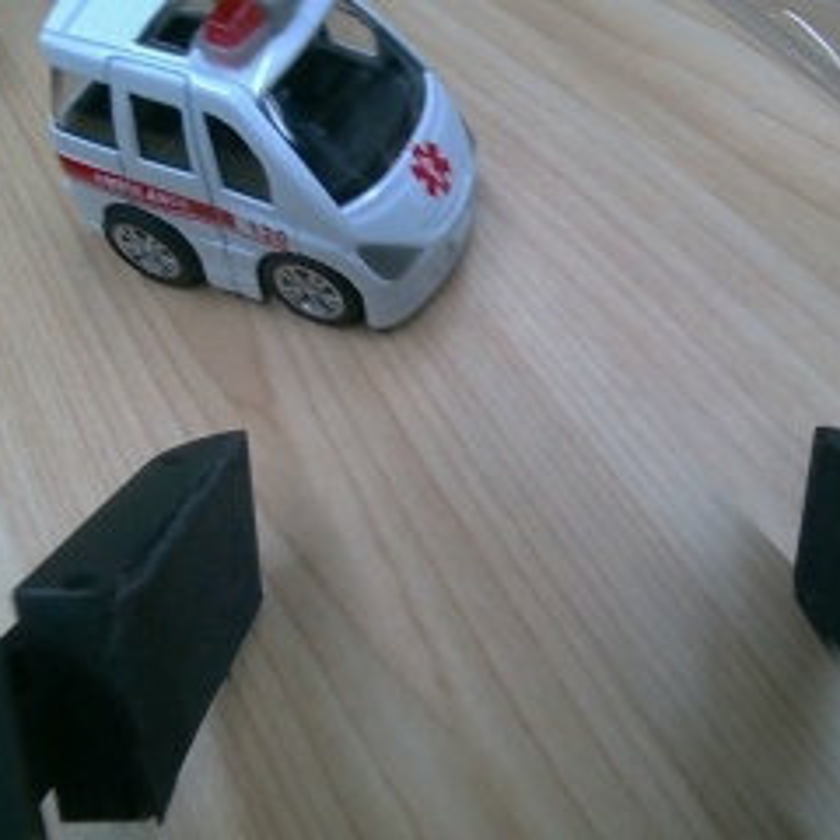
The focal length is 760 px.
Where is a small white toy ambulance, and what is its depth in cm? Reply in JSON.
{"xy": [267, 148], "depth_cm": 10.3}
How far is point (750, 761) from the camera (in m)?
0.093
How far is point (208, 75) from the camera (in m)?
0.101
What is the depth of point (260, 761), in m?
0.093
